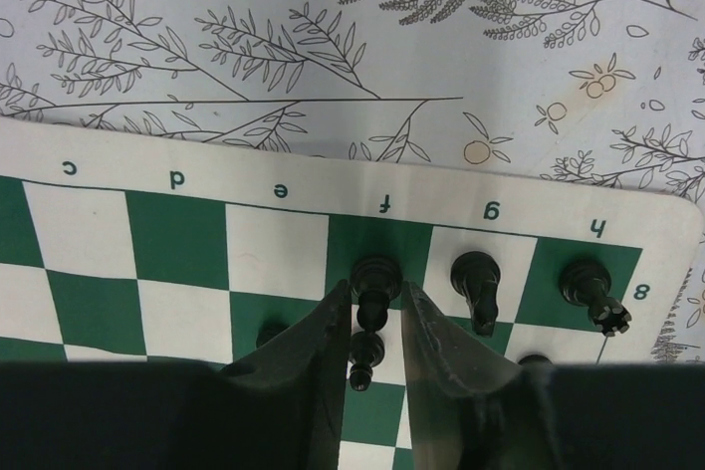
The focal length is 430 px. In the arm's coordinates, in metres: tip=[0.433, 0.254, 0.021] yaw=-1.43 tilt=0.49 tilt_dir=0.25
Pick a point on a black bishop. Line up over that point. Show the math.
Black bishop: at (369, 313)
Spot straight below the gripper: (377, 288)
Error right in the image ~ -0.002 m
Error up in the image ~ -0.006 m
Image right, in the arm's axes = (cos(yaw), sin(yaw)) = (cos(-1.43), sin(-1.43)) = (0.140, -0.990)
Image up, in the arm's axes = (-sin(yaw), cos(yaw)) = (0.990, 0.140)
Move = error right * image right + error up * image up = -0.002 * (0.140, -0.990) + (-0.006) * (0.990, 0.140) = (-0.006, 0.001) m
New position = tip + move = (0.433, 0.254) + (-0.006, 0.001) = (0.427, 0.255) m
Length of the move = sqrt((-0.006)**2 + 0.001**2) = 0.006 m
Lined up already (within 0.02 m)? 0.006 < 0.02, so yes
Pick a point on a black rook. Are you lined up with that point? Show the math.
Black rook: at (590, 287)
Spot straight below the gripper: (377, 288)
Error right in the image ~ 0.074 m
Error up in the image ~ 0.001 m
Image right, in the arm's axes = (cos(yaw), sin(yaw)) = (cos(-1.43), sin(-1.43)) = (0.140, -0.990)
Image up, in the arm's axes = (-sin(yaw), cos(yaw)) = (0.990, 0.140)
Move = error right * image right + error up * image up = 0.074 * (0.140, -0.990) + 0.001 * (0.990, 0.140) = (0.011, -0.073) m
New position = tip + move = (0.433, 0.254) + (0.011, -0.073) = (0.444, 0.181) m
Length of the move = sqrt(0.011**2 + (-0.073)**2) = 0.074 m
Lined up (within 0.02 m)? 0.074 >= 0.02, so no
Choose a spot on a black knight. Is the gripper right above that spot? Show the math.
Black knight: at (476, 285)
Spot straight below the gripper: (377, 288)
Error right in the image ~ 0.034 m
Error up in the image ~ 0.003 m
Image right, in the arm's axes = (cos(yaw), sin(yaw)) = (cos(-1.43), sin(-1.43)) = (0.140, -0.990)
Image up, in the arm's axes = (-sin(yaw), cos(yaw)) = (0.990, 0.140)
Move = error right * image right + error up * image up = 0.034 * (0.140, -0.990) + 0.003 * (0.990, 0.140) = (0.008, -0.033) m
New position = tip + move = (0.433, 0.254) + (0.008, -0.033) = (0.441, 0.221) m
Length of the move = sqrt(0.008**2 + (-0.033)**2) = 0.034 m
Lined up (within 0.02 m)? 0.034 >= 0.02, so no
